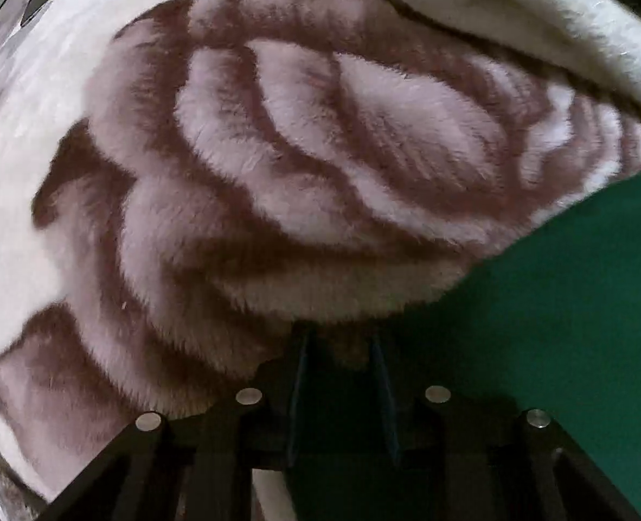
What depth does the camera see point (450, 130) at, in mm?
Close to 125 millimetres.
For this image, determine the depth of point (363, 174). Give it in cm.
Roughly 12.2 centimetres from the viewpoint.
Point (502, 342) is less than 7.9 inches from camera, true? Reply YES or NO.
YES.
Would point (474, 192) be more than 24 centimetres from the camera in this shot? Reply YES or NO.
NO.
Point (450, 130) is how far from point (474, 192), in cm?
Roughly 2.9 centimetres in a straight line.
